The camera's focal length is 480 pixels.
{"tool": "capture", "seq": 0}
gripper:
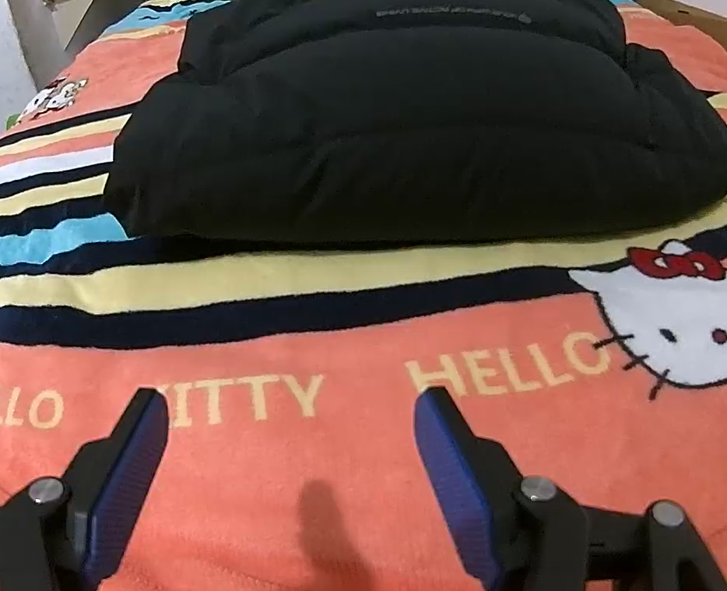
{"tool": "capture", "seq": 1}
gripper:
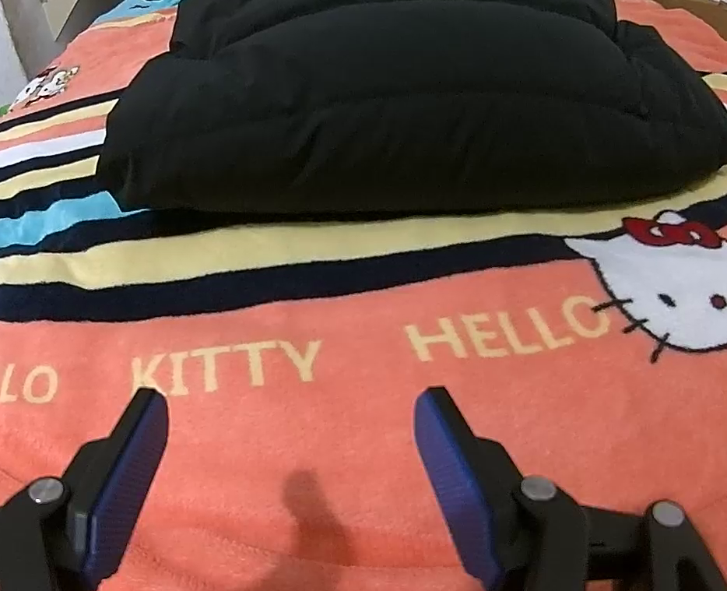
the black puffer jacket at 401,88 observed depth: 0.270 meters
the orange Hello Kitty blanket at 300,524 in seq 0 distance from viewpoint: 0.177 meters
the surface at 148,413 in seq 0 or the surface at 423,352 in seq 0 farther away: The surface at 423,352 in seq 0
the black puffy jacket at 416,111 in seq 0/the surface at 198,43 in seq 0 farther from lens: The surface at 198,43 in seq 0
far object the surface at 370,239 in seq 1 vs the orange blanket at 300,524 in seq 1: The surface at 370,239 in seq 1
